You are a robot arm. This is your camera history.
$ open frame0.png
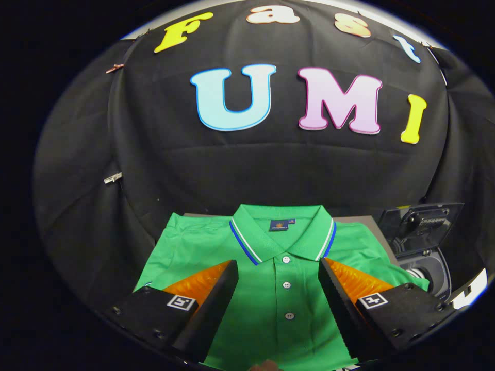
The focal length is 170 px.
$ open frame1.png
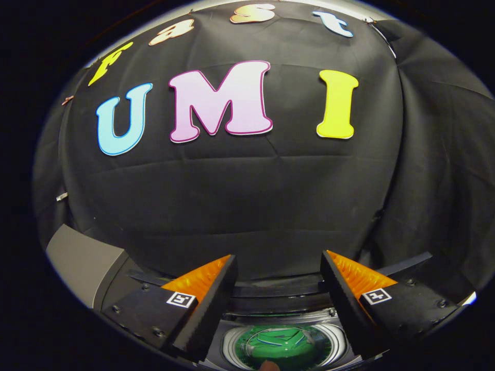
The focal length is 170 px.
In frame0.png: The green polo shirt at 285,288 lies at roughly 14.6 cm from the camera.
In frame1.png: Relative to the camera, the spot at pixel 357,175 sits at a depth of 54.3 cm.
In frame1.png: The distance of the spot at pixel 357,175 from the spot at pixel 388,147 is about 20.9 cm.
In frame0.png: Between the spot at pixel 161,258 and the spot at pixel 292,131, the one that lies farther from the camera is the spot at pixel 292,131.
